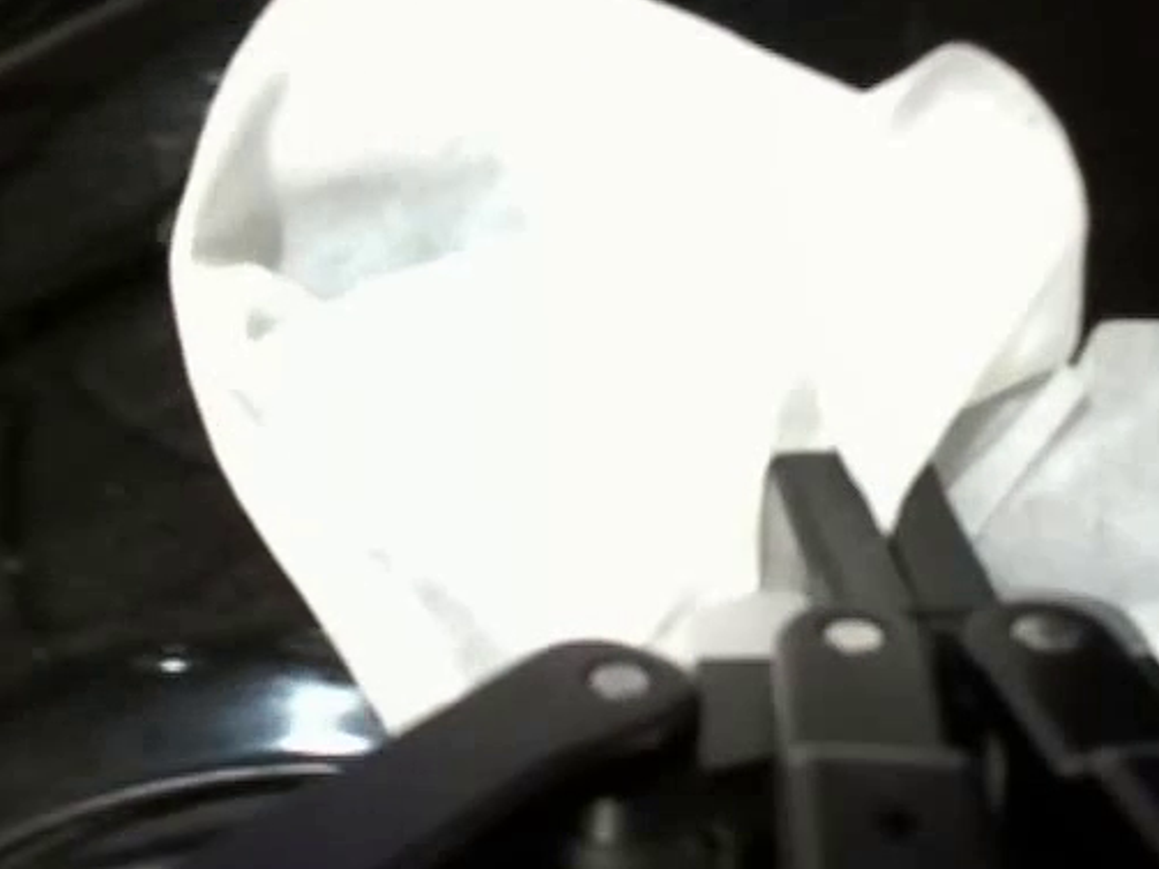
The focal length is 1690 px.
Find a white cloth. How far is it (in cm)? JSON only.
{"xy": [584, 261], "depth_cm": 17.5}
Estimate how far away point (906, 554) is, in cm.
14.9
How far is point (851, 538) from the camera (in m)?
0.149
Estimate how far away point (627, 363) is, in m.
0.172
